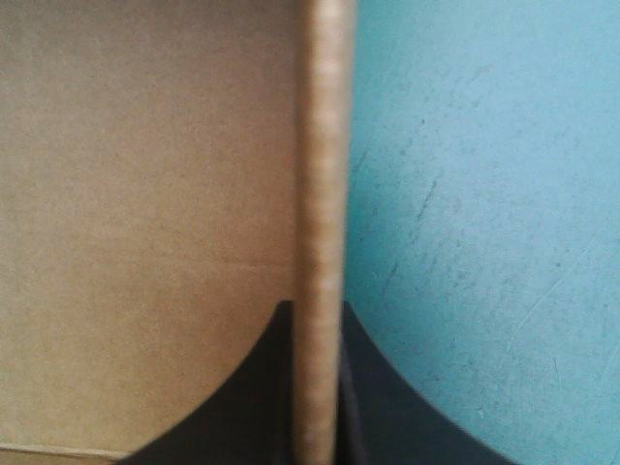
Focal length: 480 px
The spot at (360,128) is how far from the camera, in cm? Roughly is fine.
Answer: 30
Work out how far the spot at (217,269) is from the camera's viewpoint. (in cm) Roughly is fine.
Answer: 16
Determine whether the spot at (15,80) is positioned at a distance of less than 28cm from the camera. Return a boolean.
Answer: true
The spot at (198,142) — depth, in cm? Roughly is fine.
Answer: 15
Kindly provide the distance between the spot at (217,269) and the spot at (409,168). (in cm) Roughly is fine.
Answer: 16
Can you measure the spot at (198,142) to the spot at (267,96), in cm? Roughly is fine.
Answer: 3
